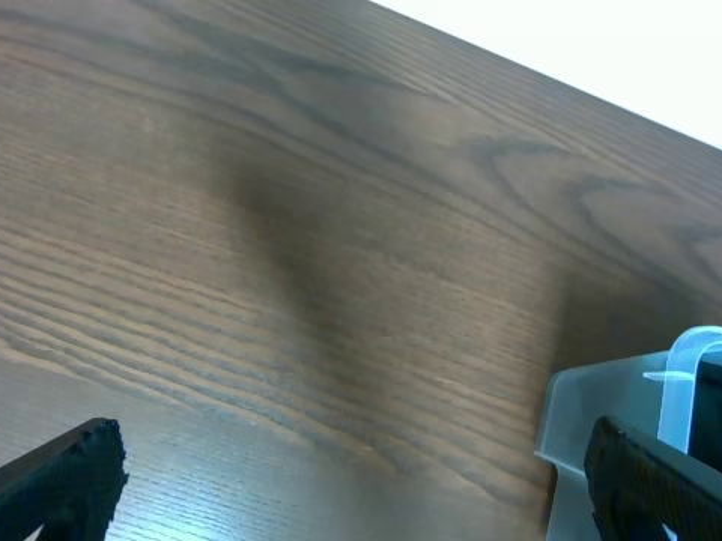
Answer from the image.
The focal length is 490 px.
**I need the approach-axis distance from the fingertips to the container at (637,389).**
5.4 inches.

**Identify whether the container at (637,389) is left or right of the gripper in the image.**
Right.

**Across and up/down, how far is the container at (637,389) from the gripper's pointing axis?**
Right 6.3 inches and down 4.0 inches.

